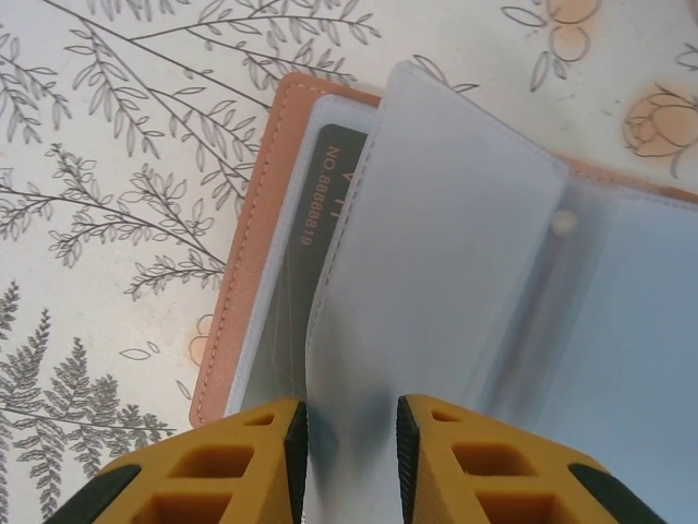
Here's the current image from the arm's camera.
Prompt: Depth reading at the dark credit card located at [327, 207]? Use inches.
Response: About 4.3 in

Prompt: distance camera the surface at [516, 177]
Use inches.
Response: About 4.0 in

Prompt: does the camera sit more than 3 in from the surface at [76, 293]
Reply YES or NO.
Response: YES

